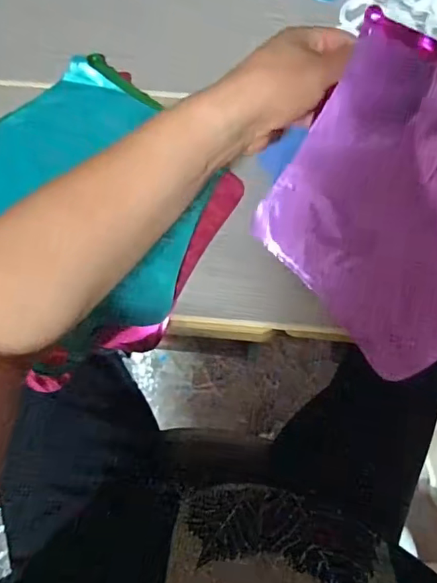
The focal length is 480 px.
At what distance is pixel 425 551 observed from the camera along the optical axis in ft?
3.41

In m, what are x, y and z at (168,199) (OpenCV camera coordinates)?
(-0.029, -0.057, 0.307)

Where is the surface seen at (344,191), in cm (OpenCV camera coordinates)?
(9.7, -7.6, 35.3)

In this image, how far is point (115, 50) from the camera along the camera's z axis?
0.71 m

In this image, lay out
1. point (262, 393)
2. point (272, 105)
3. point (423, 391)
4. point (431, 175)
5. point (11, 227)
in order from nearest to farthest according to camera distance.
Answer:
point (11, 227) < point (272, 105) < point (431, 175) < point (423, 391) < point (262, 393)

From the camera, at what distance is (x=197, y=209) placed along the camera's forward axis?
402 mm

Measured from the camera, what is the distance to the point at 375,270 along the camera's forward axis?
1.170 feet

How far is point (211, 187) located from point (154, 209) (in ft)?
0.38

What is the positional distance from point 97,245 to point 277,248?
0.13 meters

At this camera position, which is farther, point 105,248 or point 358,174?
point 358,174

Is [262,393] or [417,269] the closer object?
[417,269]

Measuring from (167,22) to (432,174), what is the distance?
19.69 inches

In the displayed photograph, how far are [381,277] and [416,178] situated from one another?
8.0 cm

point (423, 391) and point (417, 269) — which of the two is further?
point (423, 391)

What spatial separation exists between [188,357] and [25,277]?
877mm

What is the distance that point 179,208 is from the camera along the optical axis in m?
0.32

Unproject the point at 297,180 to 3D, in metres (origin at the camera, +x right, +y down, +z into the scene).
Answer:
(0.060, -0.083, 0.352)

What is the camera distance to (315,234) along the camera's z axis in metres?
0.36

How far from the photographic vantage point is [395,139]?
34.0cm

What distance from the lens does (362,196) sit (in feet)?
1.16

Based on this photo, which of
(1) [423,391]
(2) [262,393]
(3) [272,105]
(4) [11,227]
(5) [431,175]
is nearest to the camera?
(4) [11,227]

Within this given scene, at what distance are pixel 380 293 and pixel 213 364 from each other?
81.4 cm

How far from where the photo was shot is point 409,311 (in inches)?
13.77
